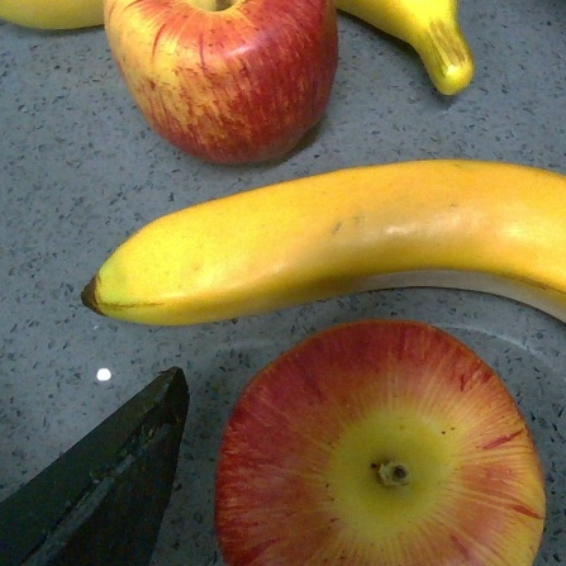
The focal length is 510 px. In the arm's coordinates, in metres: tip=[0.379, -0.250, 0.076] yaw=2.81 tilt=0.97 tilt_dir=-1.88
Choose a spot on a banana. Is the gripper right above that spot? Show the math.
Banana: at (531, 236)
Going straight down, the gripper lands at: (388, 376)
Gap right in the image ≈ 0.040 m
Gap up in the image ≈ 0.042 m
Image right, in the arm's axes = (cos(yaw), sin(yaw)) = (cos(2.81), sin(2.81)) = (-0.946, 0.326)
Image up, in the arm's axes = (-sin(yaw), cos(yaw)) = (-0.326, -0.946)
Move = gap right * image right + gap up * image up = 0.040 * (-0.946, 0.326) + 0.042 * (-0.326, -0.946) = (-0.052, -0.027) m
Target = tip + move = (0.379, -0.250) + (-0.052, -0.027) = (0.327, -0.277) m
Length of the move = sqrt((-0.052)^2 + (-0.027)^2) = 0.059 m
Lined up (within 0.02 m)? 0.059 >= 0.02, so no
